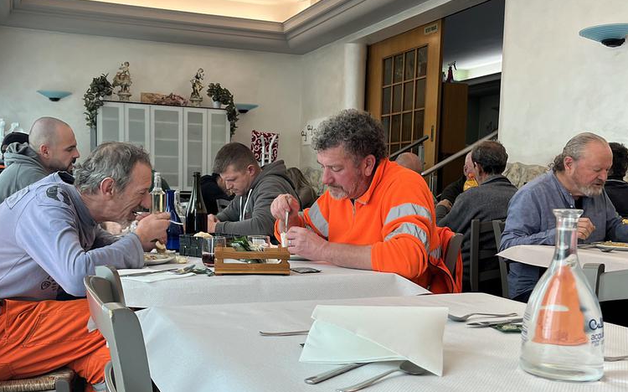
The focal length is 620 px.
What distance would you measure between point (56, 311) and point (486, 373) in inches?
52.5

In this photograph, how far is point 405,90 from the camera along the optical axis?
25.5 ft

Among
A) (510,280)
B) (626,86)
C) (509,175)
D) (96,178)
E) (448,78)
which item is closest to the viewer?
(96,178)

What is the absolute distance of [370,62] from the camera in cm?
856

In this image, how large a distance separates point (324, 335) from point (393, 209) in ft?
4.50

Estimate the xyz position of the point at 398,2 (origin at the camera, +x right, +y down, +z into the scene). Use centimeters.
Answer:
(93, -213, 691)

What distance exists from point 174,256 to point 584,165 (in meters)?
2.11

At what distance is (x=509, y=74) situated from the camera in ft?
18.8

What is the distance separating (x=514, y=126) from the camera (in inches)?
223

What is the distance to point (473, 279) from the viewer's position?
3.39m

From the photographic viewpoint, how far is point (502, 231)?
324cm

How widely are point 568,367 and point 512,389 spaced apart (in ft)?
0.32

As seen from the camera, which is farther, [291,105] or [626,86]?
[291,105]

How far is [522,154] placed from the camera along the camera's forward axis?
5.53 meters

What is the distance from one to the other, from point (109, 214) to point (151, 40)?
7.50 metres

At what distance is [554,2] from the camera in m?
5.28

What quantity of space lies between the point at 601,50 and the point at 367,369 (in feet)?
15.4

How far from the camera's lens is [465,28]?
9.47 m

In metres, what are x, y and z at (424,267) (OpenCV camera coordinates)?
(0.38, 0.25, 2.13)

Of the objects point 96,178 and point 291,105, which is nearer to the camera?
point 96,178

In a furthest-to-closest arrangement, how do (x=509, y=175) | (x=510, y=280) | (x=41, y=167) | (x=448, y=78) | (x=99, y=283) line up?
(x=448, y=78) > (x=509, y=175) > (x=41, y=167) > (x=510, y=280) > (x=99, y=283)

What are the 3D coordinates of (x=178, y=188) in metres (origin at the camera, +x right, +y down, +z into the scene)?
(-1.93, -0.11, 8.77)

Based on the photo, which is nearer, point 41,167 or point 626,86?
point 41,167
